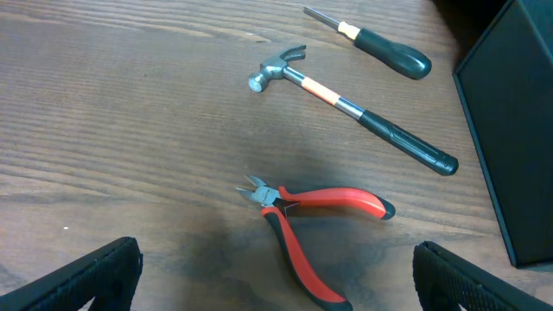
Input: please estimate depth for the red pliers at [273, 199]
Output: 19.4 cm
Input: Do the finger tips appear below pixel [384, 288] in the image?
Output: no
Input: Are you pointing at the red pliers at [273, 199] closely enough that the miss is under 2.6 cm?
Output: no
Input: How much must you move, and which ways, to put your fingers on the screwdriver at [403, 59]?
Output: 11.5 cm to the right, then 3.9 cm up, then 20.0 cm forward
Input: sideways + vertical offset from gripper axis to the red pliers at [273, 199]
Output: 0.3 cm to the left, then 4.0 cm down
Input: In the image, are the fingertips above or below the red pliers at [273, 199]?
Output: below
